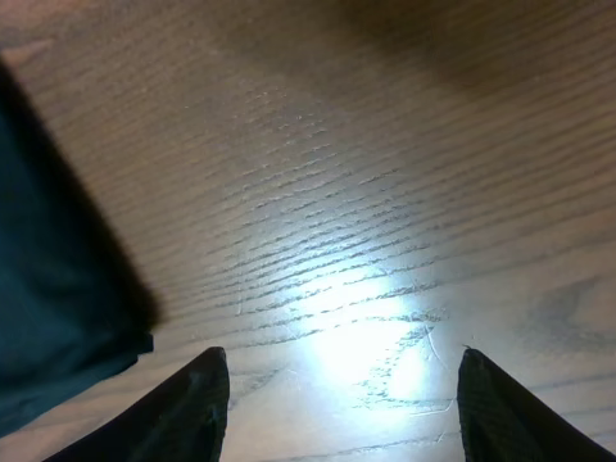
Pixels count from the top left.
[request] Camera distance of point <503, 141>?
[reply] 16.6 cm
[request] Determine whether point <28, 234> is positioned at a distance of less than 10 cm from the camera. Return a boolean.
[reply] false
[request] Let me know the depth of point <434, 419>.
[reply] 21.4 cm
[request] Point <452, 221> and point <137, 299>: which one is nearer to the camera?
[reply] point <452, 221>
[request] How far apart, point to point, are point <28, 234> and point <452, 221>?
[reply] 19.3 cm
